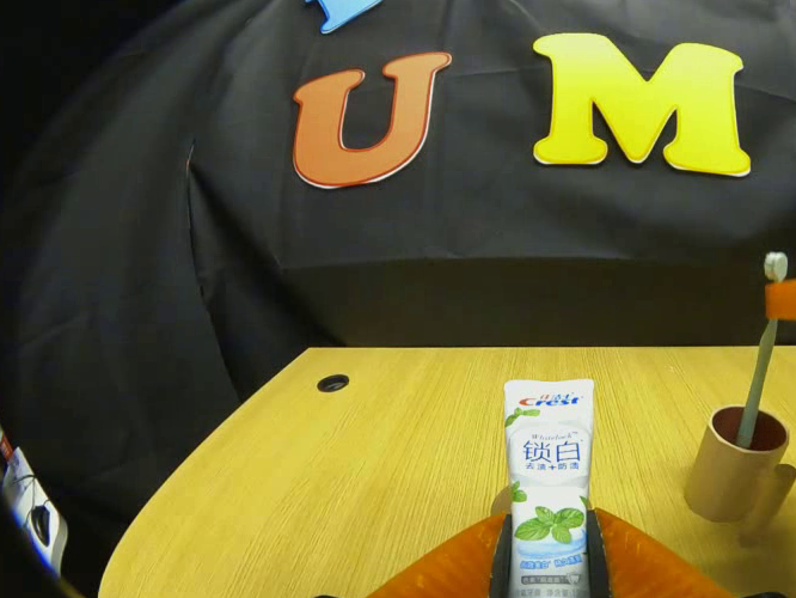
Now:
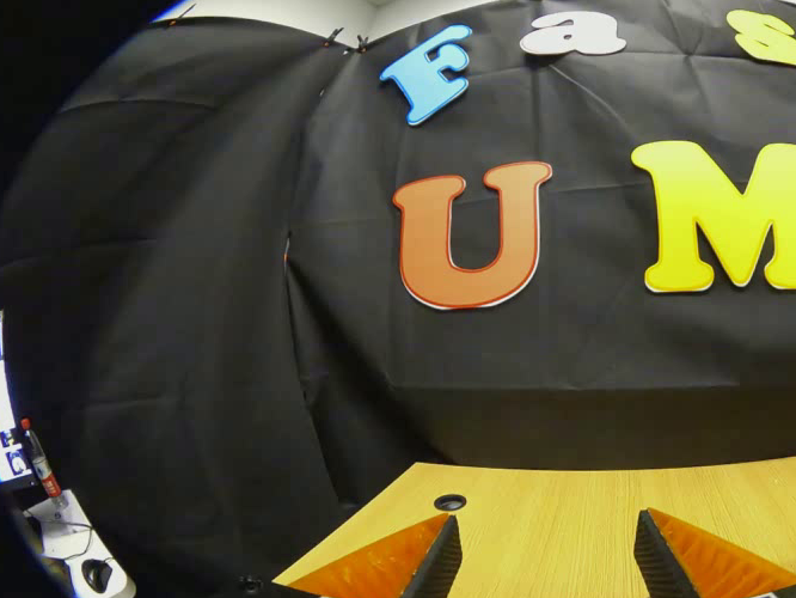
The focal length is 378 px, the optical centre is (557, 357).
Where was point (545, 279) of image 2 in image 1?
[432, 153]
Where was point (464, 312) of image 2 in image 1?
[350, 189]
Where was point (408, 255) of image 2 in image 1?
[300, 142]
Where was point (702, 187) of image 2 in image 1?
[603, 71]
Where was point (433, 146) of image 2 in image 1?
[340, 49]
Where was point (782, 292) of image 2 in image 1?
[682, 173]
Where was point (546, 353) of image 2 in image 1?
[428, 226]
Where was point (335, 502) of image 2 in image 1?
[239, 406]
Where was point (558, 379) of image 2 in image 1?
[439, 252]
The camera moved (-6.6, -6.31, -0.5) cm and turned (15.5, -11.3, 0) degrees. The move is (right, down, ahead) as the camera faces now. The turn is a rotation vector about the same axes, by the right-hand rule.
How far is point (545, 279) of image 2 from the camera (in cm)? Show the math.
Match in image 1: (432, 153)
Lens distortion: too large to triangulate
Depth by eye ≈ 57.3 cm
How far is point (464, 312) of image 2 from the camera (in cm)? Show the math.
Match in image 1: (350, 189)
Lens distortion: too large to triangulate
Depth by eye ≈ 58.4 cm
